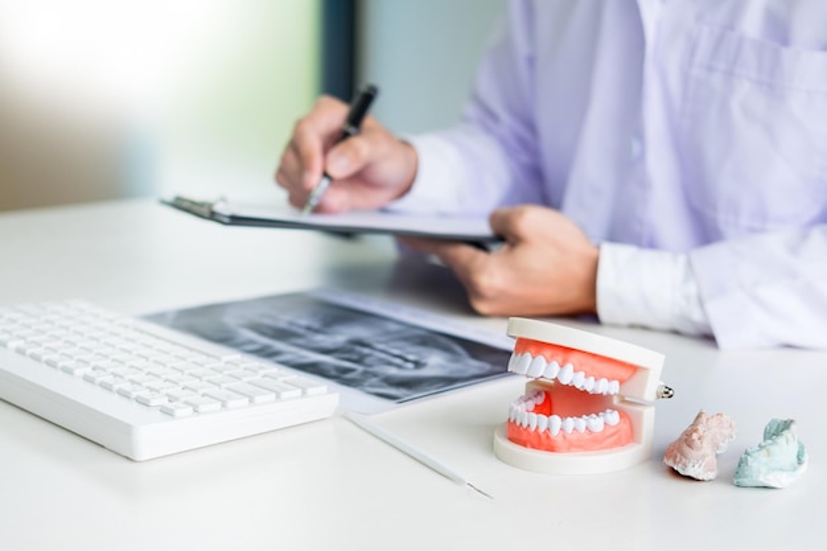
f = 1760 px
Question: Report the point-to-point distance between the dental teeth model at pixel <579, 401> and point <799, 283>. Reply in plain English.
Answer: ~12.2 inches

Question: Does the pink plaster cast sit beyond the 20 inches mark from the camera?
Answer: yes

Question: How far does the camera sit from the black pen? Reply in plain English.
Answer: It's roughly 55.1 inches from the lens.

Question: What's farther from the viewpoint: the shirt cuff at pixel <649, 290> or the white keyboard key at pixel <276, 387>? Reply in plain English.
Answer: The shirt cuff.

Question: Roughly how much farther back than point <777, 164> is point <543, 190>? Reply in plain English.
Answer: Around 11.9 inches, I think.

